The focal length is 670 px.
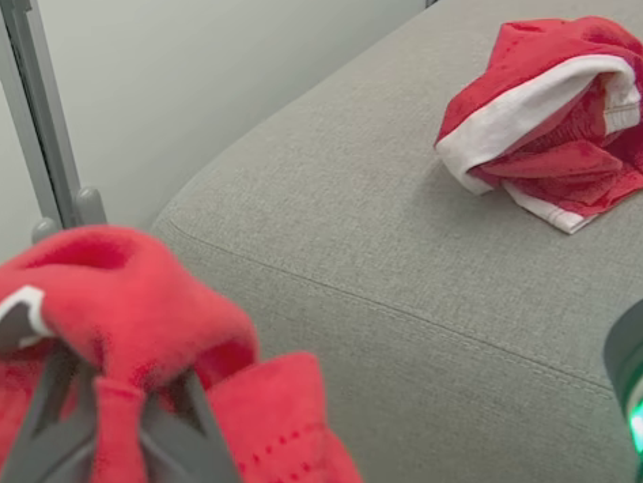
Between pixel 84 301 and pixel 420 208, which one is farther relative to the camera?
pixel 420 208

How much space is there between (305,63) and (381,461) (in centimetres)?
84.7

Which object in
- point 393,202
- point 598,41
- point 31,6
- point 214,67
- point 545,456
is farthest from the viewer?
point 214,67

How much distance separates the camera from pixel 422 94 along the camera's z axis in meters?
0.65

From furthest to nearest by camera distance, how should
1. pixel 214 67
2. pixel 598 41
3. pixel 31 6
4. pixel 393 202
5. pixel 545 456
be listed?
1. pixel 214 67
2. pixel 31 6
3. pixel 393 202
4. pixel 598 41
5. pixel 545 456

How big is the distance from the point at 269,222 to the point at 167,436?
0.46 meters

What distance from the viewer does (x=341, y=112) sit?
651mm

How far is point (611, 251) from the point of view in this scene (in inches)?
18.09

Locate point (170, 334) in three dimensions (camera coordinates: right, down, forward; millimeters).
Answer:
(-19, 12, 84)

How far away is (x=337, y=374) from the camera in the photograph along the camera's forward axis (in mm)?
478

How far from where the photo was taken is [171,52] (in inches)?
34.92

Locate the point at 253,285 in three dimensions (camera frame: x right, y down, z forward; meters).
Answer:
(-0.050, 0.033, 0.509)

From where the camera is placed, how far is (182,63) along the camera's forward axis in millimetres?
909

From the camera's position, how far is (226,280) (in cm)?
52.0

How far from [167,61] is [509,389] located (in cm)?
64.2

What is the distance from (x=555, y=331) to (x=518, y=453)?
0.07m

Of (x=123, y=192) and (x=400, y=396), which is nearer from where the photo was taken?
(x=400, y=396)

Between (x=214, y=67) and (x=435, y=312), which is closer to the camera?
(x=435, y=312)

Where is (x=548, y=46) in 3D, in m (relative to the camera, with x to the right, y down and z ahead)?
(0.128, -0.113, 0.445)

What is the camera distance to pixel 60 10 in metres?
0.70

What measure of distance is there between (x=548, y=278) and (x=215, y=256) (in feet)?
0.76

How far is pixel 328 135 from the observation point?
24.12 inches

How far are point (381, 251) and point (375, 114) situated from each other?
186 millimetres
